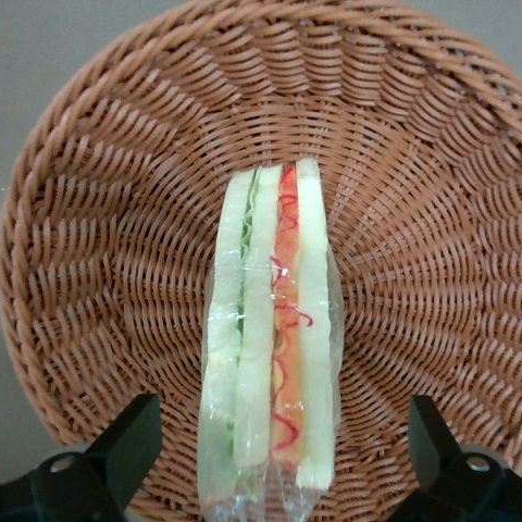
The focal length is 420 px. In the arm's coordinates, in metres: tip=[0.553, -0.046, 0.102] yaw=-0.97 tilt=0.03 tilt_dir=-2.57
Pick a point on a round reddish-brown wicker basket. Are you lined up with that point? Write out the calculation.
Round reddish-brown wicker basket: pixel (462, 233)
Where the gripper would land: (288, 401)
Error right in the picture ≈ 0.095 m
Error up in the picture ≈ 0.055 m
Picture right, in the arm's axes = (cos(yaw), sin(yaw)) = (cos(-0.97), sin(-0.97)) = (0.565, -0.825)
Picture up, in the arm's axes = (-sin(yaw), cos(yaw)) = (0.825, 0.565)
Move = error right × picture right + error up × picture up = 0.095 × (0.565, -0.825) + 0.055 × (0.825, 0.565) = (0.099, -0.047) m
Goal = tip + move = (0.553, -0.046) + (0.099, -0.047) = (0.652, -0.093) m
Distance to move = √(0.099² + (-0.047)²) = 0.110 m
Lined up (within 0.02 m)? 0.110 ≥ 0.02, so no
